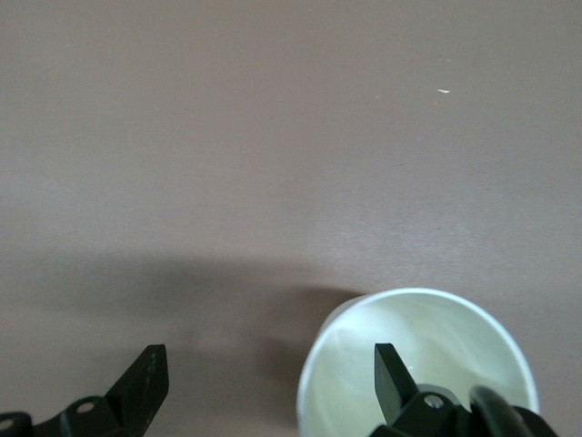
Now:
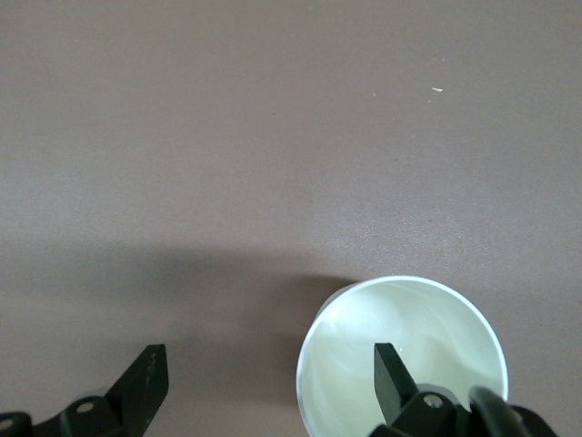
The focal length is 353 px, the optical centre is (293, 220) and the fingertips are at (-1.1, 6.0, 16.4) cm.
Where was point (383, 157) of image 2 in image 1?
[387, 161]
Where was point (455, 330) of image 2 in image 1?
[470, 346]
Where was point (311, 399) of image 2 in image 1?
[313, 417]
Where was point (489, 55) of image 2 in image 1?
[497, 56]
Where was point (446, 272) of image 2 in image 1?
[458, 283]
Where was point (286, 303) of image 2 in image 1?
[287, 318]
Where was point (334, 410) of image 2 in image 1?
[337, 429]
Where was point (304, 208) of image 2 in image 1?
[305, 217]
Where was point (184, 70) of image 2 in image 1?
[178, 74]
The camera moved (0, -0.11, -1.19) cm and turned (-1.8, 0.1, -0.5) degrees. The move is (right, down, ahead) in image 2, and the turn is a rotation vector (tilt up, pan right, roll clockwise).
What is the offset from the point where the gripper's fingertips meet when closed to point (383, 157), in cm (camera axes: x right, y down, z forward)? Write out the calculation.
In image 1: (387, 161)
Lens distortion: small
With the camera's turn undone = (387, 161) rotated by (1.8, -0.1, 0.5) degrees = (387, 150)
Shift in y = 150 - 157 = -7 px, too small to triangulate
Depth by eye ≈ 21.6 cm
Right of the camera = (x - centre x) × depth / focal length = (383 - 293) × 21.6 / 353 = 5.5 cm
Down from the camera = (y - centre y) × depth / focal length = (157 - 220) × 21.6 / 353 = -3.9 cm
From the fingertips = (right, down, depth) - fingertips = (5.5, -3.9, 21.6) - (-1.1, 6.0, 16.4) = (6.6, -9.9, 5.2) cm
Between the fingers? no
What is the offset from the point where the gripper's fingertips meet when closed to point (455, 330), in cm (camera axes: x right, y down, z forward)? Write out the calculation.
In image 1: (470, 346)
Lens distortion: small, but the point shifts too little to triangulate reliably
Depth by eye ≈ 17.9 cm
Right of the camera = (x - centre x) × depth / focal length = (455 - 293) × 17.9 / 353 = 8.2 cm
Down from the camera = (y - centre y) × depth / focal length = (330 - 220) × 17.9 / 353 = 5.6 cm
From the fingertips = (right, down, depth) - fingertips = (8.2, 5.6, 17.9) - (-1.1, 6.0, 16.4) = (9.3, -0.4, 1.5) cm
Between the fingers? no
